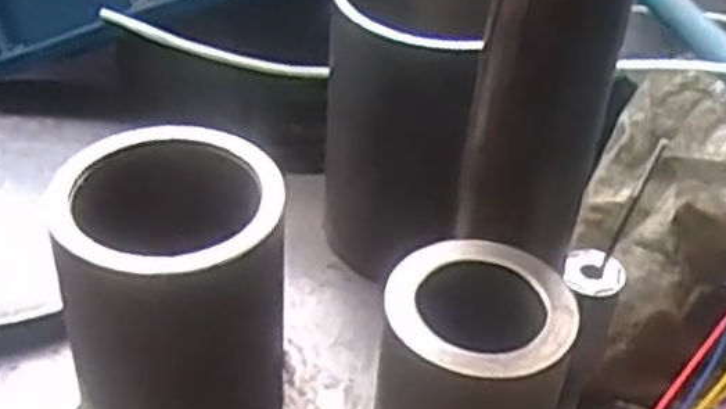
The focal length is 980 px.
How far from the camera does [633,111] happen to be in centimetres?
77.6

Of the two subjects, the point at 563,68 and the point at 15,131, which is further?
the point at 15,131

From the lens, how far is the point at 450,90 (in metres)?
0.546

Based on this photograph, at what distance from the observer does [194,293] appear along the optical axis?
45.1 centimetres

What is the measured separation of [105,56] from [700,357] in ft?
1.696

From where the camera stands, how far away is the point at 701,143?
2.484 ft

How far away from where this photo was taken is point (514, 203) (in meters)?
0.503

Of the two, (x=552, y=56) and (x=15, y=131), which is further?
(x=15, y=131)

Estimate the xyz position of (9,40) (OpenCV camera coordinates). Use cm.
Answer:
(-26.0, -12.0, 72.4)

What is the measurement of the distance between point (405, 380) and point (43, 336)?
0.802 ft

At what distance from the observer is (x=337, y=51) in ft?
1.938

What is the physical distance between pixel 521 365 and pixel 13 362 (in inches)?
12.47

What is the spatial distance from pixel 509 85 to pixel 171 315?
0.631ft

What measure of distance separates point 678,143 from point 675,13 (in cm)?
10.7

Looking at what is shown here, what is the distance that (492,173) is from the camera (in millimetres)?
500

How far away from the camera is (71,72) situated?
80.9cm

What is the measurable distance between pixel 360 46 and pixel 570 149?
14.4 centimetres

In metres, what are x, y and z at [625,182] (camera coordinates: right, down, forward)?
(0.202, -0.017, 0.753)

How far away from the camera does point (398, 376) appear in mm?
473

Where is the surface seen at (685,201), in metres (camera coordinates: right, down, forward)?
(0.235, -0.002, 0.714)
